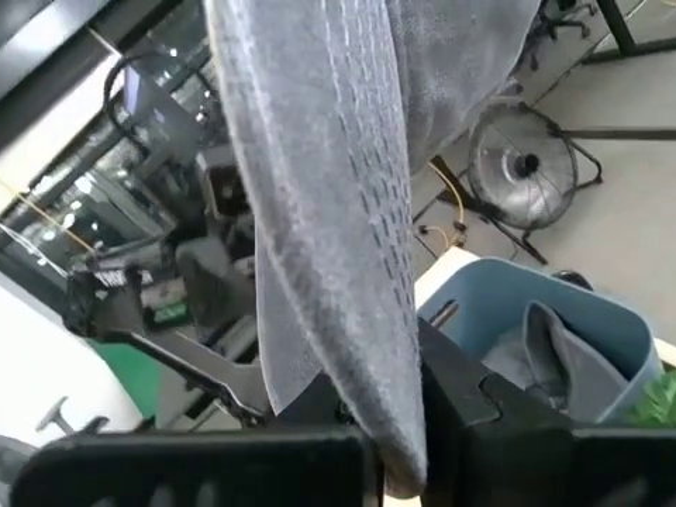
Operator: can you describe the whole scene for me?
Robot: a grey cloth with rows of dark stitching hangs from a black gripper in the foreground. behind it there's a blue-grey bin with more grey fabric inside, and a round fan sits on the pale floor. on the left there's a dark robot arm and other equipment, with a bit of green near it.
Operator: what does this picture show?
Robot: a gripper holding up a grey stitched cloth near a blue-grey bin, with a floor fan and robotic equipment in the background.
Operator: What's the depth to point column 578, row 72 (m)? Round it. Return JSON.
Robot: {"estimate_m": 3.1}
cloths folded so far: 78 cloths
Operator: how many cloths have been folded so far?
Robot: 78 cloths
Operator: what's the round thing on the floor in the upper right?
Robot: a floor fan
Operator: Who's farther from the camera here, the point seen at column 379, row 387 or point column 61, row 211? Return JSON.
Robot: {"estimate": "point column 61, row 211"}
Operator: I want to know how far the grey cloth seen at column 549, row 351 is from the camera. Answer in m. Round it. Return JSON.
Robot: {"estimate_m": 0.5}
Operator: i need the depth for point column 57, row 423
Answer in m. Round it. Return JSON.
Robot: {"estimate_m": 2.7}
